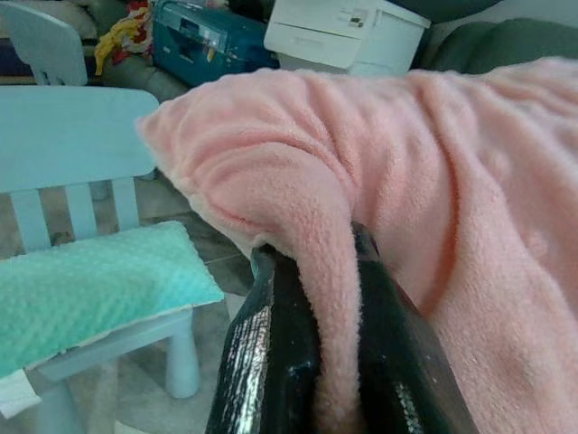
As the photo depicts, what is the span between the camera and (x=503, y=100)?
133mm

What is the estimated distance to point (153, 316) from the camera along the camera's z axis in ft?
2.290

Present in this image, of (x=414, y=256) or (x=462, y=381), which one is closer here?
(x=462, y=381)

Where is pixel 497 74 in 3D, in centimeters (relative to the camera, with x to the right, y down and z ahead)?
(8.9, -6.1, 16.1)

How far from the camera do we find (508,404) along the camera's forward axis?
0.070m

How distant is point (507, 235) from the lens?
0.091 metres

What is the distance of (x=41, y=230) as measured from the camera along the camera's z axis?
0.760 metres

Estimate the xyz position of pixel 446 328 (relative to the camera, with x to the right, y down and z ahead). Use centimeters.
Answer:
(3.2, 2.4, 7.8)

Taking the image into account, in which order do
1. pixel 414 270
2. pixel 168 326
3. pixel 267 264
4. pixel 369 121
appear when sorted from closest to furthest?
pixel 267 264
pixel 414 270
pixel 369 121
pixel 168 326

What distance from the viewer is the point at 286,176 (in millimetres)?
84

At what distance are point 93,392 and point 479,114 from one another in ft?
3.391

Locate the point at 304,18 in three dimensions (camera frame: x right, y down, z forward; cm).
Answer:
(3.1, -58.1, 108.9)

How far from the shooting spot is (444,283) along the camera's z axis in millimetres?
88

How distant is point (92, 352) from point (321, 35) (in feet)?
3.181

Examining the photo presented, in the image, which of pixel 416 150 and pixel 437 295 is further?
pixel 416 150

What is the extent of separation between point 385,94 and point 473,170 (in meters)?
0.047

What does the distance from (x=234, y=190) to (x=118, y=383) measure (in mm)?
1005

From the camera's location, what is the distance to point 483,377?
71 mm

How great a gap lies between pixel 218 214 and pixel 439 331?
60 mm

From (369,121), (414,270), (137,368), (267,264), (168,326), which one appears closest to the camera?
(267,264)

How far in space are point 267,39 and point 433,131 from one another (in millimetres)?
1193

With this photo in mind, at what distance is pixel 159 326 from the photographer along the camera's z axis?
726mm

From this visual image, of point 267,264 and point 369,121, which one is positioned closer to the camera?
point 267,264
